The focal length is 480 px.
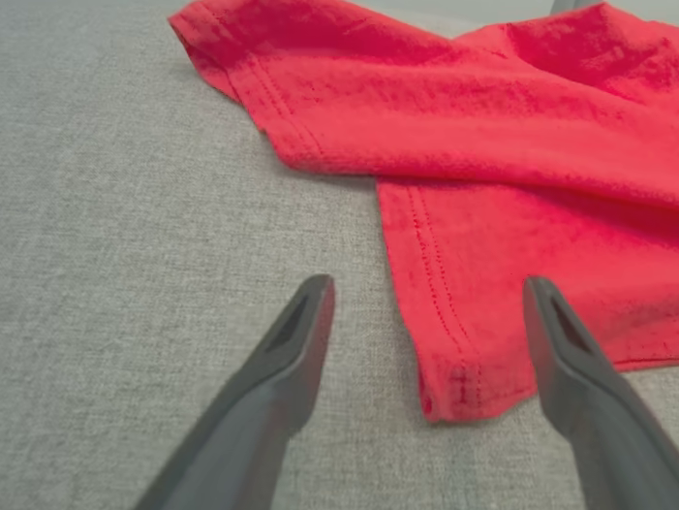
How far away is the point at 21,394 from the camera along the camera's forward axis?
0.140 meters

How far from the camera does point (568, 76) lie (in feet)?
0.782

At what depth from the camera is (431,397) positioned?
133 millimetres

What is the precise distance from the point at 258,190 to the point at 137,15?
0.184 m

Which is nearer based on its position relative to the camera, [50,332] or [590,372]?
[590,372]

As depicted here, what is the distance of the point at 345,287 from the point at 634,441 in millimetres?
113

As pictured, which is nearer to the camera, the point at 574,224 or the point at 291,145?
the point at 574,224

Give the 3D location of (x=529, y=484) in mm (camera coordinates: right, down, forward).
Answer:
(54, 66, 127)

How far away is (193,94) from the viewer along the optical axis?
24.0 cm

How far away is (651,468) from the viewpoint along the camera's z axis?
0.057 metres

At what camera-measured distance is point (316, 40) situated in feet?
0.781

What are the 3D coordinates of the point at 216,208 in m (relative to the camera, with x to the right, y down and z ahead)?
(-0.045, -0.017, 0.187)

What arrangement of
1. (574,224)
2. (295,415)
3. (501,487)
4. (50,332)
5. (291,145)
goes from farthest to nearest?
(291,145) > (574,224) > (50,332) > (501,487) > (295,415)

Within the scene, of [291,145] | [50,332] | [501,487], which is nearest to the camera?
[501,487]

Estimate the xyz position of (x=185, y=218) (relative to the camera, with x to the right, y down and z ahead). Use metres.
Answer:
(-0.055, -0.013, 0.184)

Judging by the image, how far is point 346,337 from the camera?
0.504ft

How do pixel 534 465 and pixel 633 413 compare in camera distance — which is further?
pixel 534 465

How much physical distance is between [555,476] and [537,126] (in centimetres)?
14.4

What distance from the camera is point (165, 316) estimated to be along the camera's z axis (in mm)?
157

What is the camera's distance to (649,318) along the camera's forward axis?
148 millimetres

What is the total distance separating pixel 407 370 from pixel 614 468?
3.49 inches

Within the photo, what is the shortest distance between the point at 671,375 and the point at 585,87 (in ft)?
0.443

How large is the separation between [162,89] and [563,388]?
0.230 m
